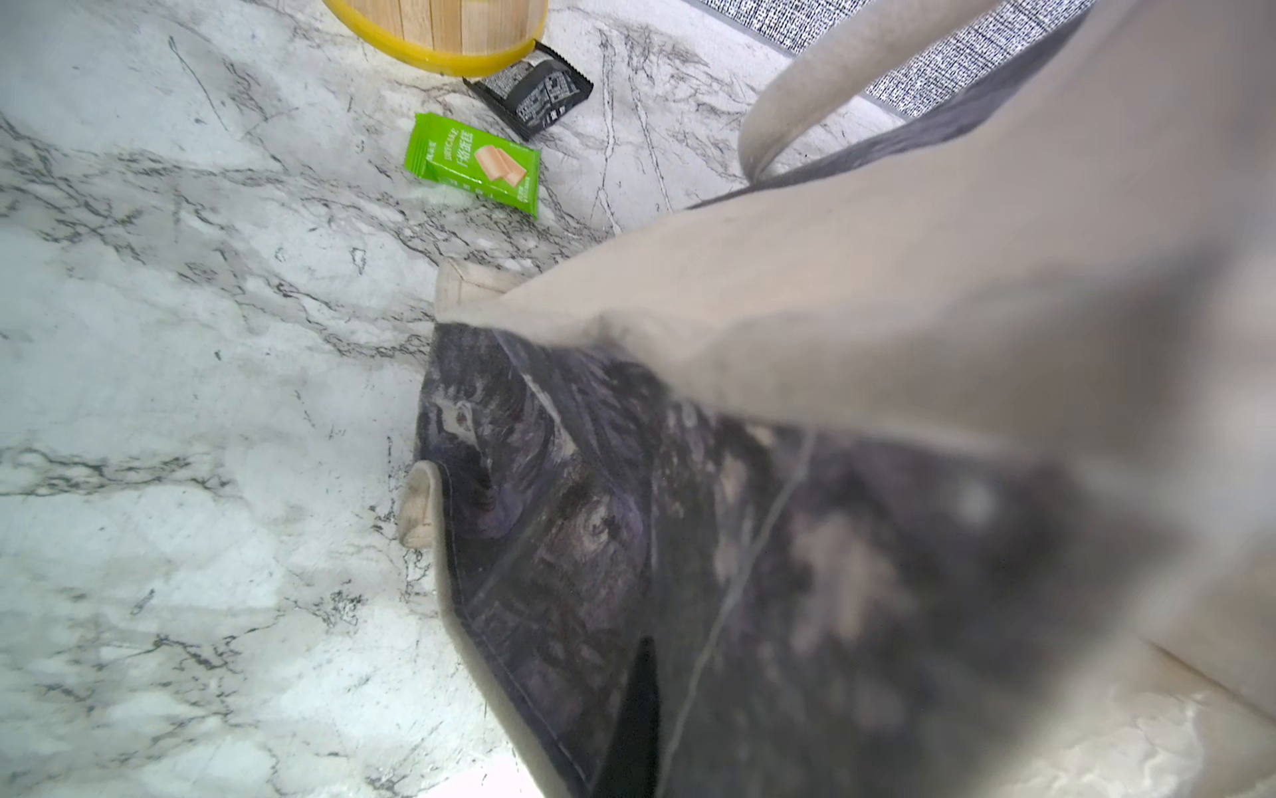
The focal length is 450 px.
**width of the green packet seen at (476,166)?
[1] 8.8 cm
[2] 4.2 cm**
2

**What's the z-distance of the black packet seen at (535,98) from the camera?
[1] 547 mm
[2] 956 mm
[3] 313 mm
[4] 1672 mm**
3

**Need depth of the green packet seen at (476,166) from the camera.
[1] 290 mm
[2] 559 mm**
1

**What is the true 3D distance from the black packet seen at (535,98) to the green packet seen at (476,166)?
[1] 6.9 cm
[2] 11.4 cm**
1

